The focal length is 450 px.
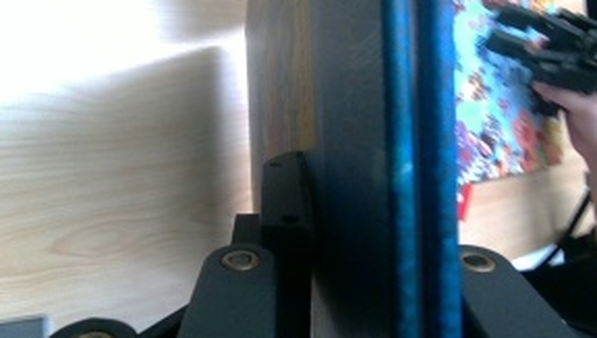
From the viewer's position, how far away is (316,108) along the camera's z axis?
92 mm

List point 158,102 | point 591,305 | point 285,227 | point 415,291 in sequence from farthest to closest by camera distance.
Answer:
point 591,305 > point 158,102 > point 285,227 > point 415,291

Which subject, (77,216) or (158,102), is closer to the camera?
(77,216)

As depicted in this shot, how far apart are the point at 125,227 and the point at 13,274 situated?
73 mm

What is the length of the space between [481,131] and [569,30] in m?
0.14

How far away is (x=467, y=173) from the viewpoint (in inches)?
19.50

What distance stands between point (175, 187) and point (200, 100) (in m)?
0.07

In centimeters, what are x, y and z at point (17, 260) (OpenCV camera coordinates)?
(-17.5, 5.7, 27.1)

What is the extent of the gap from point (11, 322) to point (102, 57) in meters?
0.18

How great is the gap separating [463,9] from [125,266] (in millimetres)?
427

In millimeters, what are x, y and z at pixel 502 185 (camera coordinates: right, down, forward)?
(253, 21, 566)

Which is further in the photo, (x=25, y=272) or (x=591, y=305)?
(x=591, y=305)

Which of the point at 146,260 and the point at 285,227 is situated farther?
the point at 146,260

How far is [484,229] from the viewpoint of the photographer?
21.33 inches

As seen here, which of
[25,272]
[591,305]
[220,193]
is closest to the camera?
[25,272]

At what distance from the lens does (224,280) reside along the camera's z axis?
70mm

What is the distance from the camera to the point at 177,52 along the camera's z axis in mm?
333

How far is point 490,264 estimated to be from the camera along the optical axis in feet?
0.25

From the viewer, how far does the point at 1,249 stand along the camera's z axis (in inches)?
10.48

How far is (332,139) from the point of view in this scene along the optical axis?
0.266ft

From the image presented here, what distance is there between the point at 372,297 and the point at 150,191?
0.921 ft

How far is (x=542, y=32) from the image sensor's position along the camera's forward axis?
1.644 ft

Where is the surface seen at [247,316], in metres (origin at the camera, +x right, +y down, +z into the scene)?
(-0.007, 0.020, 0.061)
